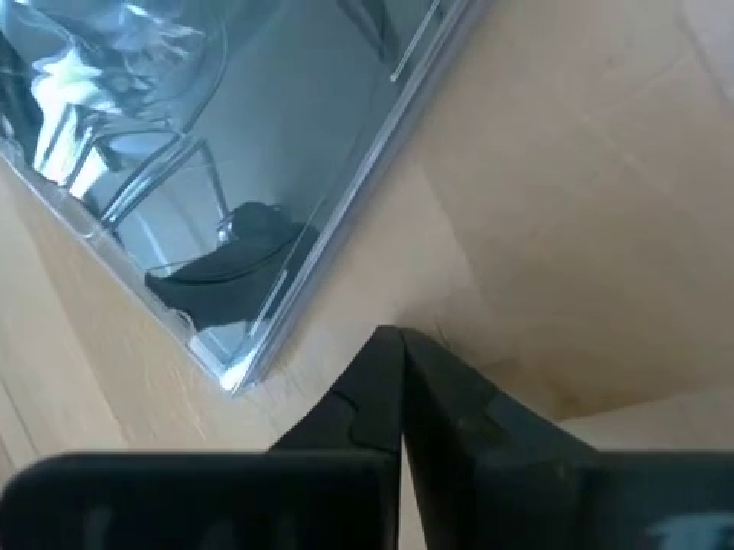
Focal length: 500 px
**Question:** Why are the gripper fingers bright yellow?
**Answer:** They aren't yellow; they're black.

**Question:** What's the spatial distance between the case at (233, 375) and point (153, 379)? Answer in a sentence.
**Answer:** In the real scene, the case at (233, 375) and point (153, 379) are separated by 34 mm, point to point.

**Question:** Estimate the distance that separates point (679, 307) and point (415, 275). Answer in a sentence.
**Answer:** The Euclidean distance from point (679, 307) to point (415, 275) measures 45 mm.

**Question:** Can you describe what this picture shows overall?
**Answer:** A shiny, transparent plastic case with dark and silvery shapes visible on it lies on a light tan surface. Dark gripper fingers reach in from the bottom of the view, with their tips close to a corner of the case.

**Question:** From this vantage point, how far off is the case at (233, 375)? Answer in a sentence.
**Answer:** The range from the camera to the case at (233, 375) is 128 mm.

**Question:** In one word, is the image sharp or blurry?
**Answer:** Blurry

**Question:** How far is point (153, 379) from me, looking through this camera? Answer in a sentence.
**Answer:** From the lens, point (153, 379) is about 146 mm away.

